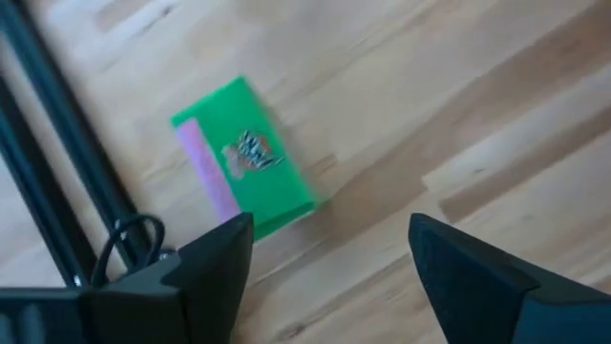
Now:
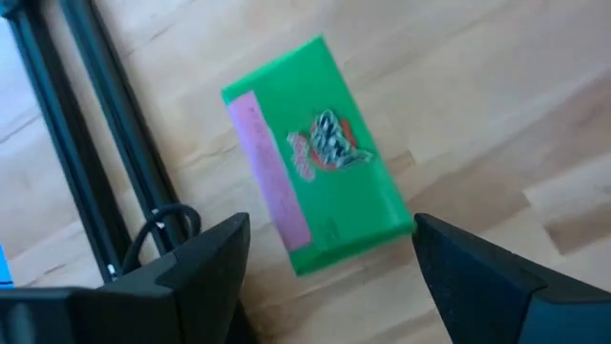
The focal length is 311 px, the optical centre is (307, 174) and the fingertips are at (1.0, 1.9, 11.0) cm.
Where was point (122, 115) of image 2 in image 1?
[78, 138]
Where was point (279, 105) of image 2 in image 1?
[214, 127]
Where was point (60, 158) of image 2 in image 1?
[19, 186]
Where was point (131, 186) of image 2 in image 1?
[91, 204]
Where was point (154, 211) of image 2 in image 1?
[116, 224]
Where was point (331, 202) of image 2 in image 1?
[256, 194]
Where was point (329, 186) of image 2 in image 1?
[254, 181]
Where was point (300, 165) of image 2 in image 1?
[232, 169]
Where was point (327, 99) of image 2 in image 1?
[249, 121]
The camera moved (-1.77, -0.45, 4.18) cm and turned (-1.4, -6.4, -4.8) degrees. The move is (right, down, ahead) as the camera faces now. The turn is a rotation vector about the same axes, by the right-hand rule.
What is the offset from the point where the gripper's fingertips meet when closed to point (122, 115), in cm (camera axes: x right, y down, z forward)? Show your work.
Match in image 1: (78, 138)
Lens distortion: small
Corrected for the turn = (78, 138) rotated by (1.4, 6.4, 4.8) degrees = (131, 117)
Shift in x = 131 - 122 = 9 px, too small to triangulate
Depth: about 23.5 cm
Right of the camera: about -14.2 cm
Down from the camera: about -4.6 cm
Offset = (right, down, depth) - fingertips = (-14.2, -4.6, 23.5) - (1.0, 1.9, 11.0) = (-15.2, -6.5, 12.5) cm
Between the fingers? no
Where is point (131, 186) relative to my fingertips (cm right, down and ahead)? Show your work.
Match in image 1: (91, 204)
Lens distortion: small
Corrected for the turn = (91, 204) rotated by (1.4, 6.4, 4.8) degrees = (138, 179)
Shift in x = 138 - 131 = 7 px, too small to triangulate
Depth: about 23.6 cm
Right of the camera = (x - centre x) * depth / focal length = (131 - 307) * 23.6 / 311 = -13.4 cm
Down from the camera = (y - centre y) * depth / focal length = (186 - 174) * 23.6 / 311 = 0.9 cm
Offset = (right, down, depth) - fingertips = (-13.4, 0.9, 23.6) - (1.0, 1.9, 11.0) = (-14.4, -1.0, 12.6) cm
Between the fingers? no
